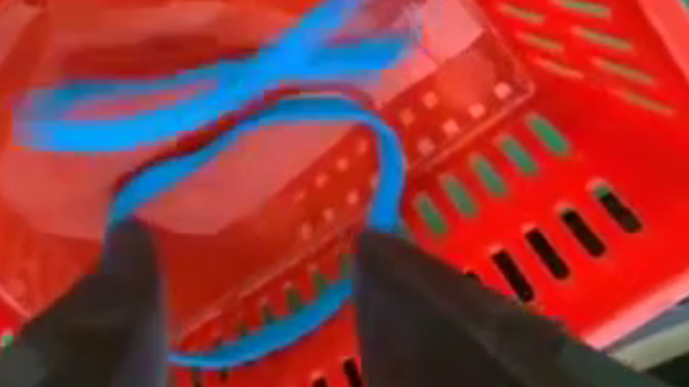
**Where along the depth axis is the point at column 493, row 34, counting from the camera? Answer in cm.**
about 17.5 cm

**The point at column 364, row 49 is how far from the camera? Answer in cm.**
about 17.2 cm

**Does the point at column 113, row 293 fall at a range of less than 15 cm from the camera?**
yes

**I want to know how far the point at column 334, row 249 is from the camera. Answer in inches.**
about 7.5 in

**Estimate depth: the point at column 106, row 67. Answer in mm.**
about 164 mm

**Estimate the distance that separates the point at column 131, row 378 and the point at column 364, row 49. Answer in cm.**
about 11.1 cm

